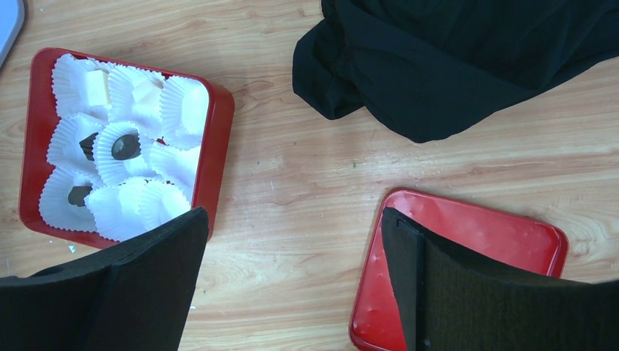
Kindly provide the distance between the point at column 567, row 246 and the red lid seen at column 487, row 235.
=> roughly 7.8 cm
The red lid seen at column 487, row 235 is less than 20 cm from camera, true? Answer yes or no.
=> no
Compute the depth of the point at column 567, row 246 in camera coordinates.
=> Around 31.4 cm.
